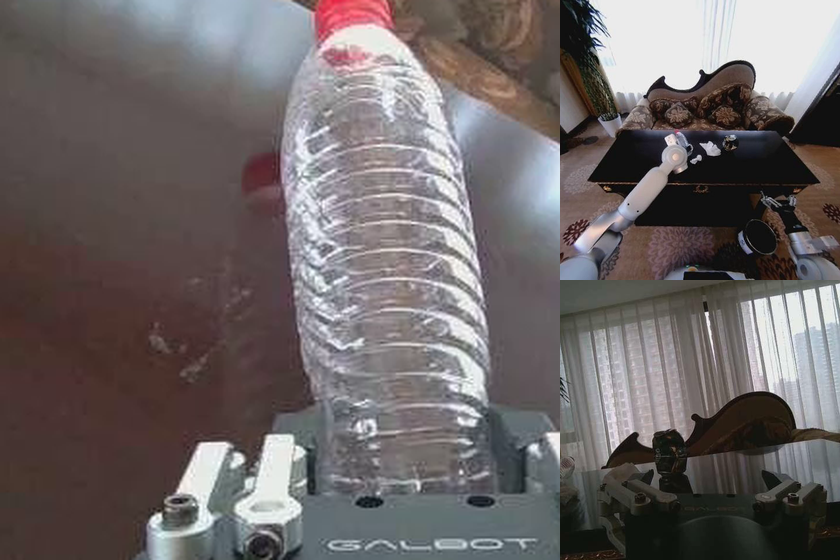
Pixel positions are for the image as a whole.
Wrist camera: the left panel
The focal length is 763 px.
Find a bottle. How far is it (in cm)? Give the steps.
Position in the image: (385, 267)
Edge pixels: (289, 253), (473, 230)
Size in pixels = √((473 - 289)² + (253 - 230)²) = 185 px
Real size ≈ 6.1 cm
Distance from the camera = focal length · real size / size in pixels = 763 · 6.1 / 185 = 25.2 cm
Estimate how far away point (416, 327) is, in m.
0.23
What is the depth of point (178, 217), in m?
0.27
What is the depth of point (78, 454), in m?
0.20
